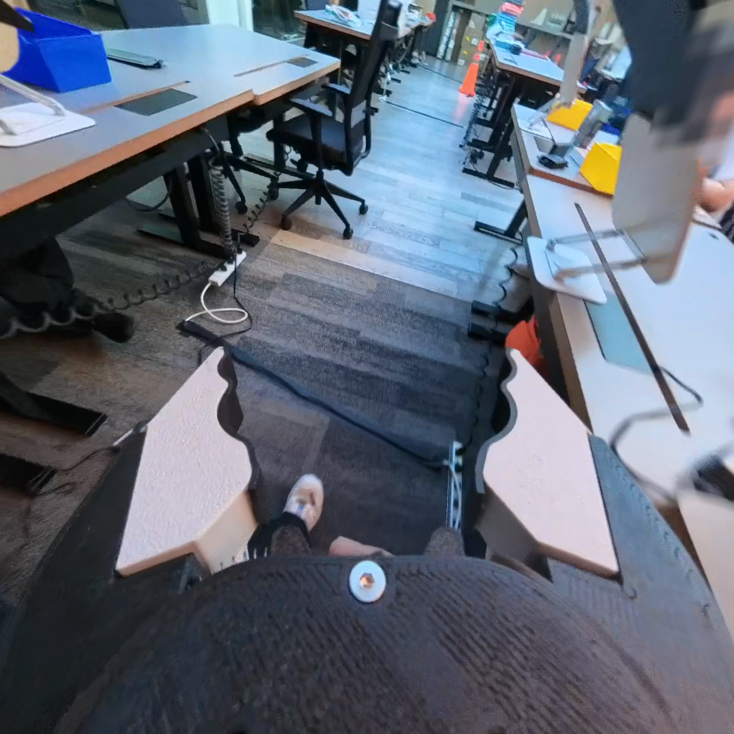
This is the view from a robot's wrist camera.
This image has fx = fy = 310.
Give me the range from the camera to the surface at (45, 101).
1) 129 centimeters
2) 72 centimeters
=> 2)
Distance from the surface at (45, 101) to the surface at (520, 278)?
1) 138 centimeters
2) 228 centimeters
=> 2)
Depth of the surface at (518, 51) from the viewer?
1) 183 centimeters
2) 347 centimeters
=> 2)
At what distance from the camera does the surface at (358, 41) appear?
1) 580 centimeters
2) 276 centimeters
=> 2)
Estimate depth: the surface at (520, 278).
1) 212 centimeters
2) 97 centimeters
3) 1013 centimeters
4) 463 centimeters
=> 1)
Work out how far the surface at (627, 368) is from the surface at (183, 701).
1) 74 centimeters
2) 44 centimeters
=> 1)
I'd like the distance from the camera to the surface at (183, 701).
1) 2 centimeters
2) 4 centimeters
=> 2)
